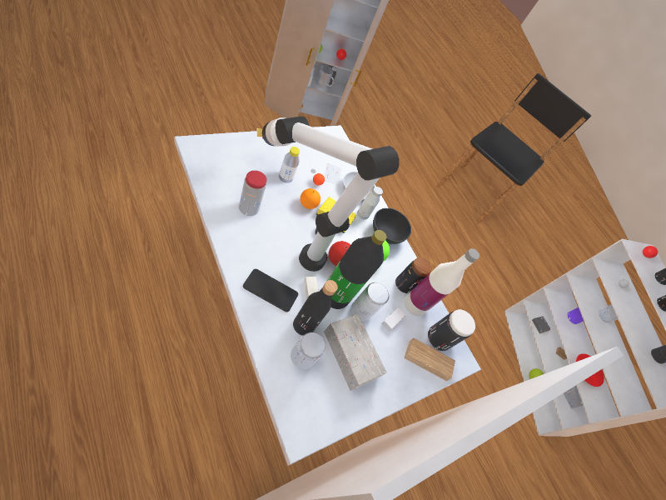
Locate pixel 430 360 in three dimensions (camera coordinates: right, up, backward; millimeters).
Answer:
(269, -303, -1117)

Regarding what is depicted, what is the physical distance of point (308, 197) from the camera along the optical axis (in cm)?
124.9

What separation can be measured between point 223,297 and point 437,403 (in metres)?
1.213

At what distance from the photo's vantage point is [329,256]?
1.187m

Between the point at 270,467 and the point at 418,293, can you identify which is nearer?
the point at 418,293

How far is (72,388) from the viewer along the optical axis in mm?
1615

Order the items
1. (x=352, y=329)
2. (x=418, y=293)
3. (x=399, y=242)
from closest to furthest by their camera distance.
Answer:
(x=352, y=329)
(x=418, y=293)
(x=399, y=242)

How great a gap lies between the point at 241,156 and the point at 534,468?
207.8 centimetres

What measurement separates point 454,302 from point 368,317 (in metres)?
1.504

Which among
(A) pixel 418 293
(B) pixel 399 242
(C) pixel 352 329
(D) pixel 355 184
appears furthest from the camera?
(B) pixel 399 242

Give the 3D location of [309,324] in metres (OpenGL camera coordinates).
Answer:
(-0.059, -0.184, -1.005)

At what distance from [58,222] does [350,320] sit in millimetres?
1650

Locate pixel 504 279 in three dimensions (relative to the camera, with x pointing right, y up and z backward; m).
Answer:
(1.141, -0.197, -2.714)

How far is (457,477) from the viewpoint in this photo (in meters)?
1.924

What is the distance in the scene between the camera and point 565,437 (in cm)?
222.7

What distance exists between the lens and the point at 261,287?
3.581ft

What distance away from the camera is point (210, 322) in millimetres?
1930

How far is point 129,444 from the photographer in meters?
1.580

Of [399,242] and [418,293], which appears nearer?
[418,293]

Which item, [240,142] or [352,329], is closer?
[352,329]

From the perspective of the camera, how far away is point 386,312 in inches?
46.70

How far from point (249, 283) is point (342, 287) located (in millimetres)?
251

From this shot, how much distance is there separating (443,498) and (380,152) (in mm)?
1734
